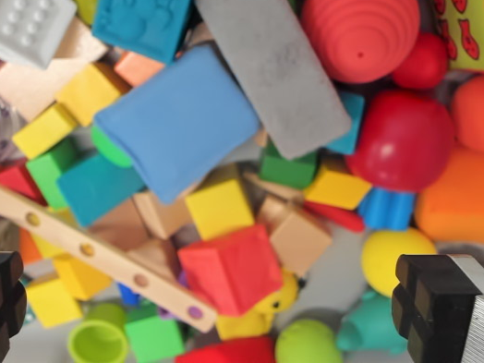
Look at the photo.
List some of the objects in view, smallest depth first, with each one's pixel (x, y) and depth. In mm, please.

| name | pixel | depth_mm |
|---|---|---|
| red apple | [406, 139] | 335 |
| yellow wooden block | [55, 123] | 357 |
| yellow wooden block | [95, 88] | 359 |
| red wooden block | [235, 271] | 363 |
| yellow wooden block | [333, 185] | 378 |
| yellow wooden block | [220, 207] | 380 |
| yellow wooden block | [81, 280] | 408 |
| red wooden block | [349, 220] | 412 |
| yellow wooden block | [47, 249] | 416 |
| yellow wooden block | [252, 323] | 430 |
| yellow wooden block | [48, 296] | 434 |
| lime green cup | [101, 337] | 457 |

